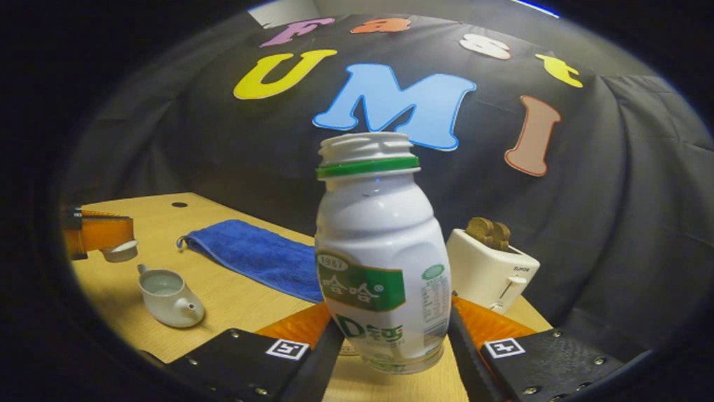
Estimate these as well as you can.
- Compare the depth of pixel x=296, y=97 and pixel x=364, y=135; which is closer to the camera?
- Pixel x=364, y=135
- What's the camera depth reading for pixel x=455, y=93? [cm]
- About 41.0 centimeters
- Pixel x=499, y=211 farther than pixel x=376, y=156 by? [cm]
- About 36.0 centimeters
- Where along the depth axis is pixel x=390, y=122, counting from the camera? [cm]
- About 45.7 centimeters
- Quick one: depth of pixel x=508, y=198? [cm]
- About 42.7 centimeters
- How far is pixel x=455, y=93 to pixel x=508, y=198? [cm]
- About 33.3 centimeters
